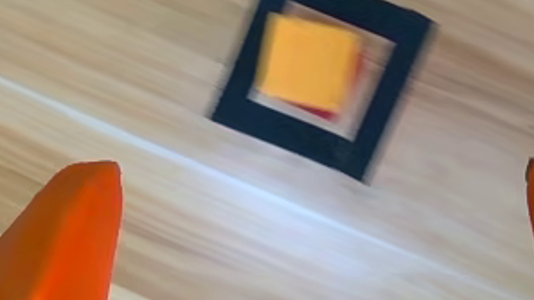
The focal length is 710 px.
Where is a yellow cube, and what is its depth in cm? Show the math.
Position in the image: (308, 61)
Opposite edges: (298, 104), (318, 22)
Size in the image = √((318 − 298)² + (104 − 22)²) = 84 px
True size ≈ 3.9 cm
Distance = focal length × true size ÷ size in the image = 710 × 3.9 ÷ 84 = 33.0 cm
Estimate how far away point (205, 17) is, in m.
0.412
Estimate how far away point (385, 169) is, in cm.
41.4
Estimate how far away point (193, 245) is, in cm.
42.9
